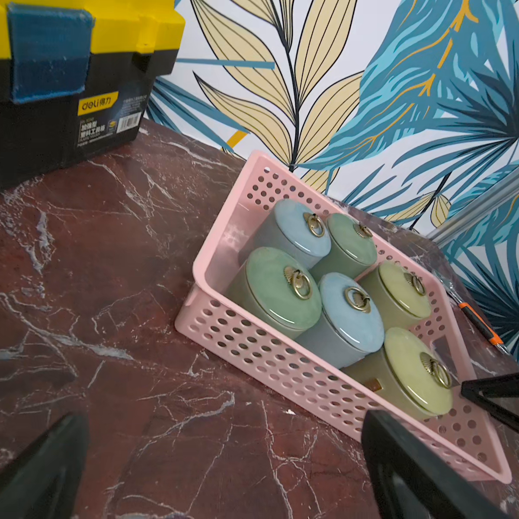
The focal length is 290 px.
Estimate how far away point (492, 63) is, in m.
0.52
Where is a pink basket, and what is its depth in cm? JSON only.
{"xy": [214, 321], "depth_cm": 24.8}
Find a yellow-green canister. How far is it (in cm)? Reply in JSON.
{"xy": [402, 372], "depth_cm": 26.7}
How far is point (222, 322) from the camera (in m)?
0.25
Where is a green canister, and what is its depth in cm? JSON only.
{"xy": [272, 287], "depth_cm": 25.5}
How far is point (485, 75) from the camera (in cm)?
53.3
